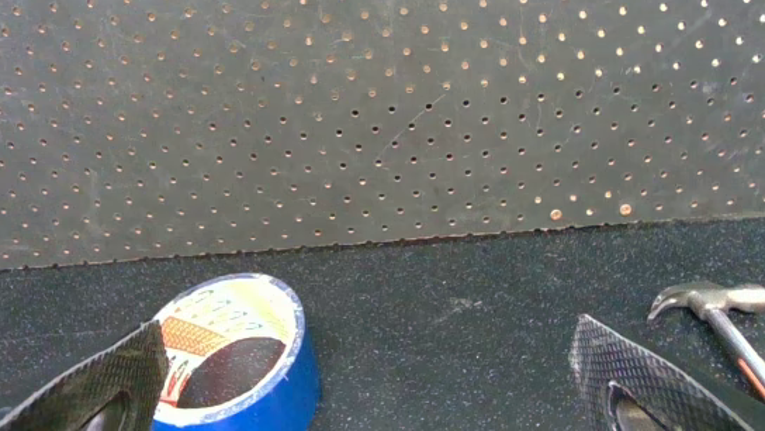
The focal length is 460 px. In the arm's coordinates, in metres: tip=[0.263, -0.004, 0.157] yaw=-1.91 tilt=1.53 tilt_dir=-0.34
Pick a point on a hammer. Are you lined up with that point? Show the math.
Hammer: pixel (701, 296)
Where the gripper would land if lowered straight down: below the picture
Offset right in the picture ≈ 0.178 m
Offset up in the picture ≈ 0.126 m
Picture right, in the arm's axes = (cos(yaw), sin(yaw)) = (cos(-1.91), sin(-1.91)) = (-0.333, -0.943)
Picture up, in the arm's axes = (-sin(yaw), cos(yaw)) = (0.943, -0.333)
Move = offset right * picture right + offset up * picture up = 0.178 * (-0.333, -0.943) + 0.126 * (0.943, -0.333) = (0.060, -0.210) m
Goal = tip + move = (0.263, -0.004) + (0.060, -0.210) = (0.323, -0.214) m
Distance to move = sqrt(0.060^2 + (-0.210)^2) = 0.218 m
Lined up (within 0.02 m)? 0.218 >= 0.02, so no
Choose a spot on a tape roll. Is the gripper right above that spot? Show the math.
Tape roll: pixel (251, 358)
Where the gripper would land if lowered straight down: below the picture
Offset right in the picture ≈ -0.087 m
Offset up in the picture ≈ 0.112 m
Picture right, in the arm's axes = (cos(yaw), sin(yaw)) = (cos(-1.91), sin(-1.91)) = (-0.333, -0.943)
Picture up, in the arm's axes = (-sin(yaw), cos(yaw)) = (0.943, -0.333)
Move = offset right * picture right + offset up * picture up = -0.087 * (-0.333, -0.943) + 0.112 * (0.943, -0.333) = (0.135, 0.045) m
Goal = tip + move = (0.263, -0.004) + (0.135, 0.045) = (0.398, 0.041) m
Distance to move = sqrt(0.135^2 + 0.045^2) = 0.142 m
Lined up (within 0.02 m)? 0.142 >= 0.02, so no
